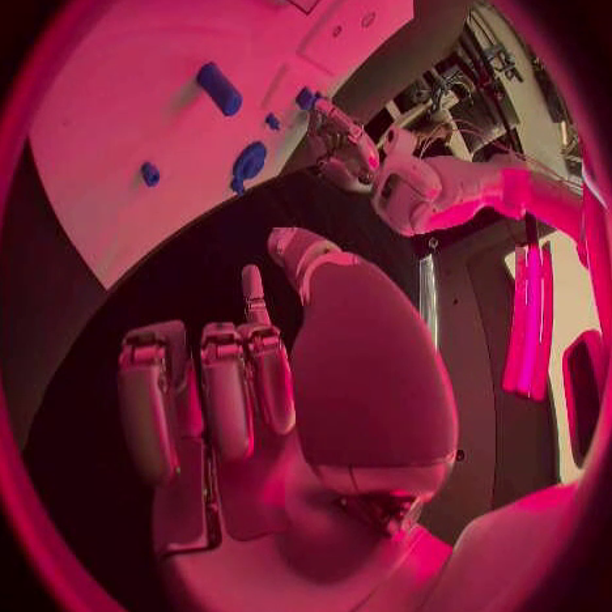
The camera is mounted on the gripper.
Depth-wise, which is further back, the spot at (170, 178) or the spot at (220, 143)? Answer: spot at (220, 143)
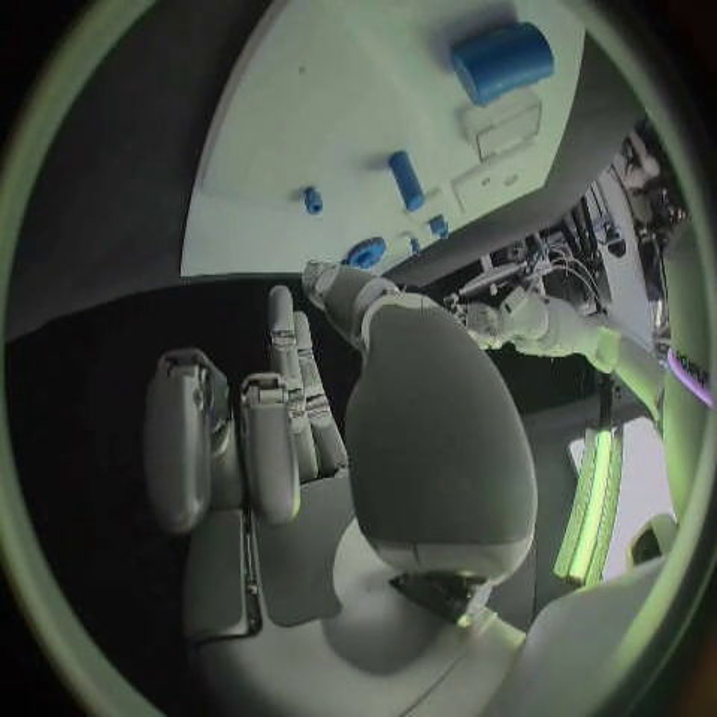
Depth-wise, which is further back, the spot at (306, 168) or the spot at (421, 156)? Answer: spot at (421, 156)
